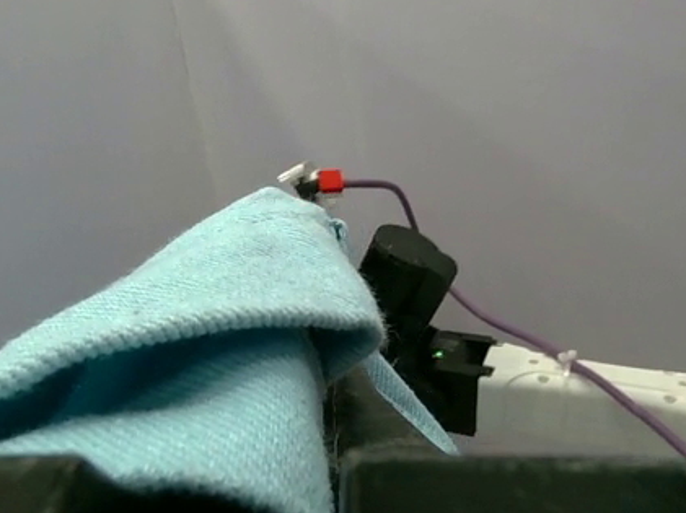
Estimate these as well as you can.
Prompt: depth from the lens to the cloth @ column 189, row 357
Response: The range from the camera to the cloth @ column 189, row 357 is 8.5 cm.

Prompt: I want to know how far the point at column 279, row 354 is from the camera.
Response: Seen from the camera, the point at column 279, row 354 lies at a depth of 8.8 cm.

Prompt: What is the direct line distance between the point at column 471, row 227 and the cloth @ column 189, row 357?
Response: The vector from the point at column 471, row 227 to the cloth @ column 189, row 357 has a length of 72.6 cm.

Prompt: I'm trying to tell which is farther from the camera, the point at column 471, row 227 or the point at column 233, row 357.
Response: Depth comparison of the point at column 471, row 227 and the point at column 233, row 357: the farther is the point at column 471, row 227.

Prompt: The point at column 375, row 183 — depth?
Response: The point at column 375, row 183 is at a depth of 80.7 cm.

